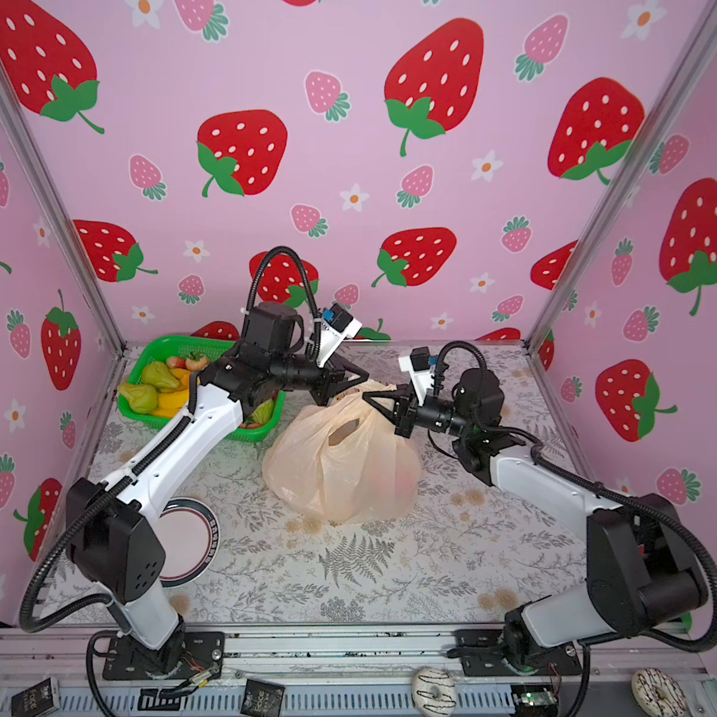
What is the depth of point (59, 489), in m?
0.987
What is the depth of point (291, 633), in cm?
78.7
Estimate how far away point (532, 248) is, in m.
1.049
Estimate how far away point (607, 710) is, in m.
0.707
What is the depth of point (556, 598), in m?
0.585
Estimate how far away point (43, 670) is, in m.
0.752
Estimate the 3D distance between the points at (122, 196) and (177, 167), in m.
0.141
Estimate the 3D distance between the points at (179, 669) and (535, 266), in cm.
116.3
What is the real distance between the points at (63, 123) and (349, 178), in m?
0.570
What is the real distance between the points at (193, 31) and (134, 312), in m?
0.664
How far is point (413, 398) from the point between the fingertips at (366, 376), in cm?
8.7
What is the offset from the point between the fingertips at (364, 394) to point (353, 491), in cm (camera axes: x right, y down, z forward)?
-1.8, 18.3, 2.1
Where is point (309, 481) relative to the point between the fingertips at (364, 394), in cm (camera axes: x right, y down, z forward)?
-10.0, 16.6, 2.4
